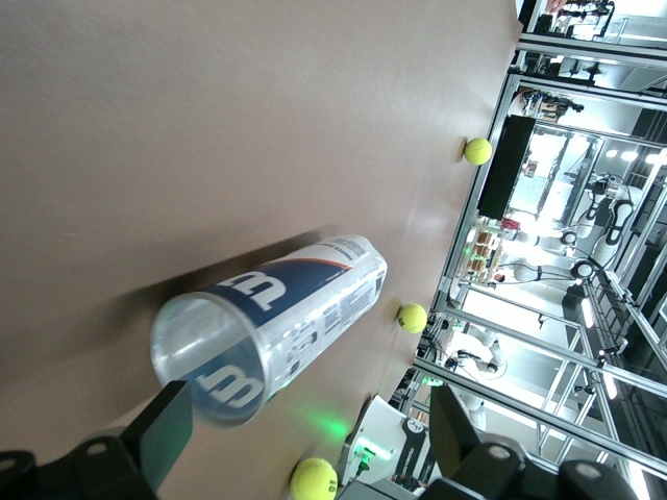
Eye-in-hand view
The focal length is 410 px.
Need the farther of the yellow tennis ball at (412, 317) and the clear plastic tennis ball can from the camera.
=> The yellow tennis ball.
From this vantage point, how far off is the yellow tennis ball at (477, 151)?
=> 100.3 centimetres.
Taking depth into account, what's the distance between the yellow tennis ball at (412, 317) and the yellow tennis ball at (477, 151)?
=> 44.5 centimetres.
